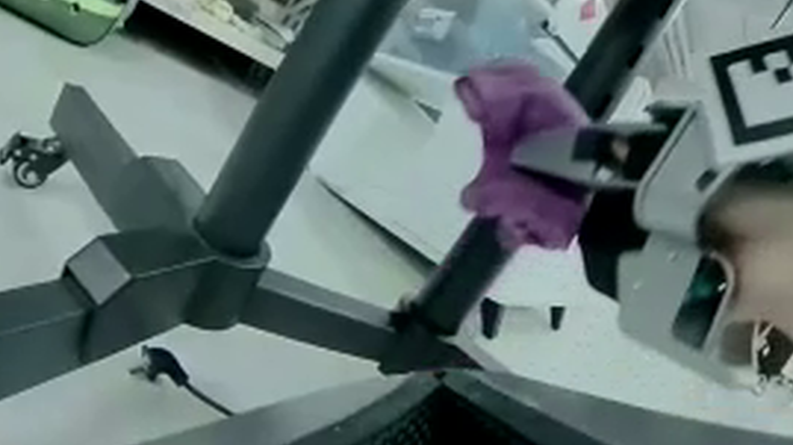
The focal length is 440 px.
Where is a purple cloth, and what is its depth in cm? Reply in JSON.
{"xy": [511, 101], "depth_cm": 28.1}
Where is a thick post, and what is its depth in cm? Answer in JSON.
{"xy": [346, 27], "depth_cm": 26.8}
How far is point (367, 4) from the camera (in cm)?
26.5
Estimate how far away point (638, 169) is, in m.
0.208
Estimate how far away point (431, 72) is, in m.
0.985
